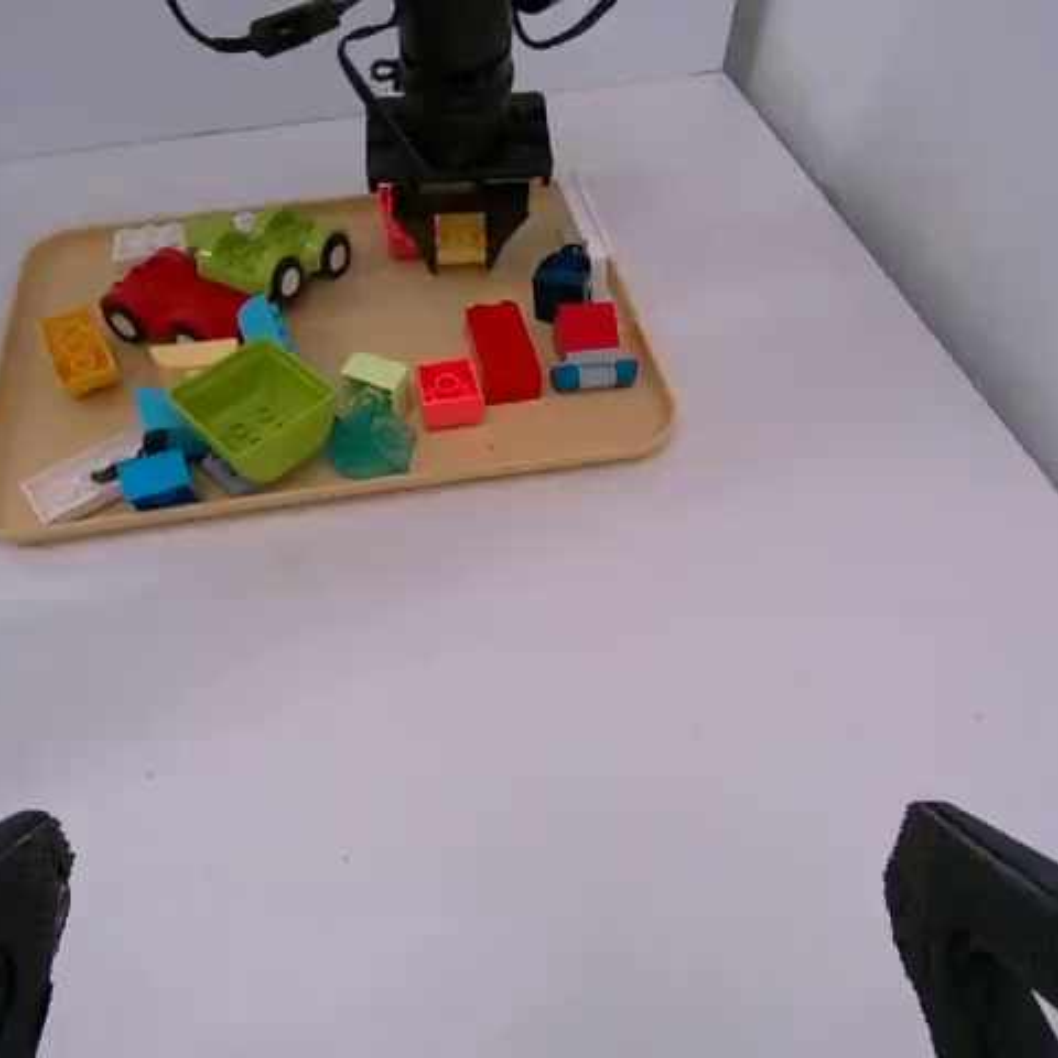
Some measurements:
the yellow block @ (76,347) measured width (cm): 3.3
the tray z distance from camera (cm): 54.3
